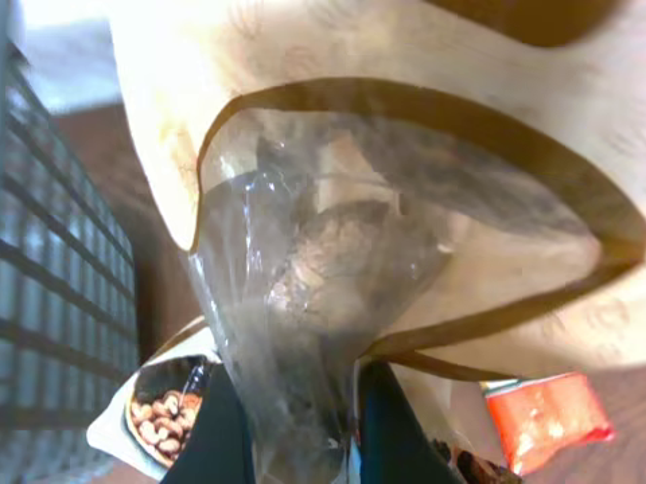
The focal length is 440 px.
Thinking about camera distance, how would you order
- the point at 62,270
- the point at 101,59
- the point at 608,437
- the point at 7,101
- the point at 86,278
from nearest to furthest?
1. the point at 7,101
2. the point at 62,270
3. the point at 86,278
4. the point at 608,437
5. the point at 101,59

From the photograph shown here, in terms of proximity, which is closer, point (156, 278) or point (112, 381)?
point (112, 381)

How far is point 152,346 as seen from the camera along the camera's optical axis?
413 millimetres

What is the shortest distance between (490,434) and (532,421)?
0.130 feet

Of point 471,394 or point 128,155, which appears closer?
point 471,394

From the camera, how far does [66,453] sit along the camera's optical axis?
23.4cm

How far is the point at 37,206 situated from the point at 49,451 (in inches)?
4.93

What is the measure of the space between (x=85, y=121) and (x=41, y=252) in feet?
1.186

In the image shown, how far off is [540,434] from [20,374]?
0.362 m

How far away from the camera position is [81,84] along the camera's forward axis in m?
0.509

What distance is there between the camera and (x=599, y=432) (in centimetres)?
35.2

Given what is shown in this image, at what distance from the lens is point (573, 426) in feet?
1.151

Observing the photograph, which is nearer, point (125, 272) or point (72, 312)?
point (72, 312)

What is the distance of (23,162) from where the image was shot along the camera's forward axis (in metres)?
0.227

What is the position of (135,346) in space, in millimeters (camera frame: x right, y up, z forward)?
(-157, -87, 365)

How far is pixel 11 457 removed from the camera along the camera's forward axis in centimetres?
18.5

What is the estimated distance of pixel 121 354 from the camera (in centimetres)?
32.7

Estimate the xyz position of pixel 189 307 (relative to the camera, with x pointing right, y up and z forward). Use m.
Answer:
(-0.131, -0.064, 0.427)

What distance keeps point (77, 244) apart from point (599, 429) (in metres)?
0.417

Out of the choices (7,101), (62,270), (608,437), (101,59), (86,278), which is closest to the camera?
(7,101)

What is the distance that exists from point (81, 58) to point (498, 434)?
1.864 feet

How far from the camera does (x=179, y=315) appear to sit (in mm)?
424

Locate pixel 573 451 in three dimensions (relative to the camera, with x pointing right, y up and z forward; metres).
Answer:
(0.215, -0.179, 0.370)
